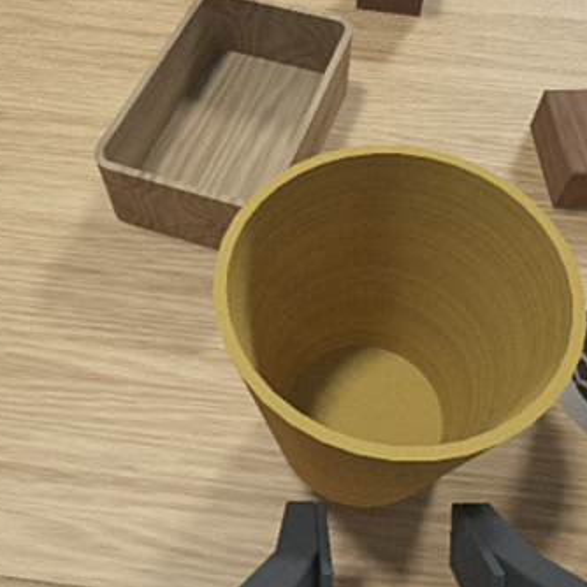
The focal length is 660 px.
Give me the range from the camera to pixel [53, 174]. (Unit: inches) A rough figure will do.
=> Estimated at 12 in.
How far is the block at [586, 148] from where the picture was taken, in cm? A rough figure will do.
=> It's roughly 27 cm from the lens.
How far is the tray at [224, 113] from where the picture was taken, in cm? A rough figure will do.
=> Approximately 31 cm.
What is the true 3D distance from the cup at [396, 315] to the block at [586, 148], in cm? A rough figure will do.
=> Looks like 12 cm.
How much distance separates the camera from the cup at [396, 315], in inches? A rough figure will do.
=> Depth: 9 in.
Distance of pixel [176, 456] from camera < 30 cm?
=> Yes
